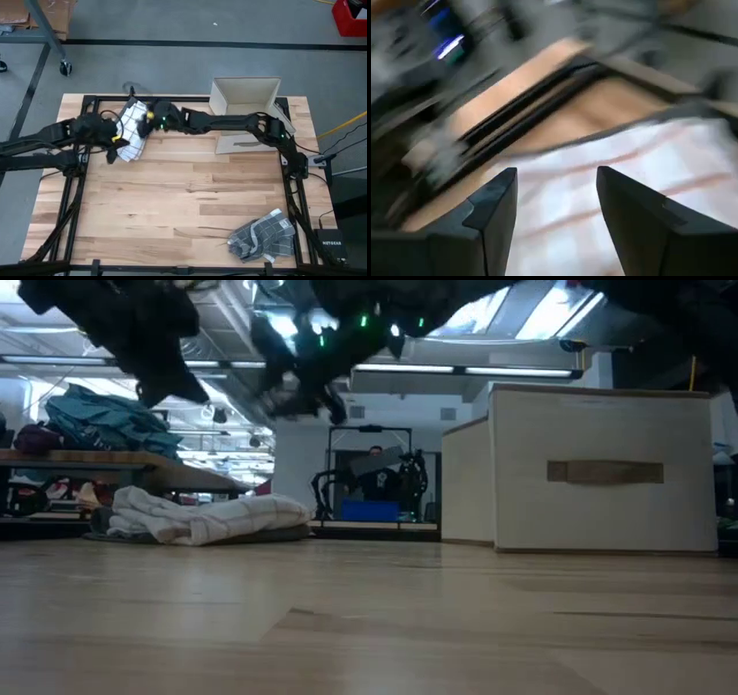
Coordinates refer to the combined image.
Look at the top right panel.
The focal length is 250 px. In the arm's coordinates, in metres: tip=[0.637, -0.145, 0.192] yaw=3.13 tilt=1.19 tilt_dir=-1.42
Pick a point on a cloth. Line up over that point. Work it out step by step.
Cloth: at (665, 166)
Spot straight below the gripper: (613, 273)
Gap right in the picture ≈ 0.071 m
Gap up in the picture ≈ 0.086 m
Picture right, in the arm's axes = (cos(yaw), sin(yaw)) = (cos(3.13), sin(3.13)) = (-1.000, 0.012)
Picture up, in the arm's axes = (-sin(yaw), cos(yaw)) = (-0.012, -1.000)
Move = gap right × picture right + gap up × picture up = 0.071 × (-1.000, 0.012) + 0.086 × (-0.012, -1.000) = (-0.072, -0.085) m
Target = tip + move = (0.637, -0.145) + (-0.072, -0.085) = (0.565, -0.230) m
Length of the move = √((-0.072)² + (-0.085)²) = 0.111 m
Lined up to begin with (within 0.02 m)? 0.111 ≥ 0.02, so no
